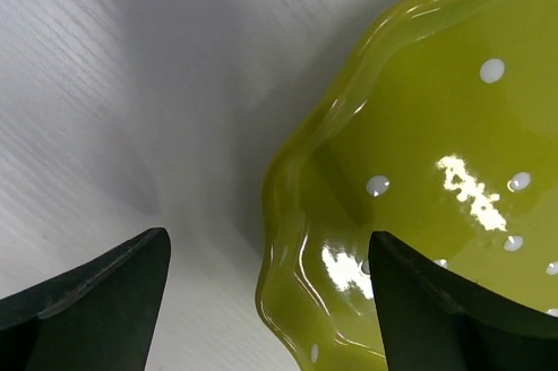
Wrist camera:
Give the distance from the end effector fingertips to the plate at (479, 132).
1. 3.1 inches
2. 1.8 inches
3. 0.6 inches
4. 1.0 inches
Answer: 1
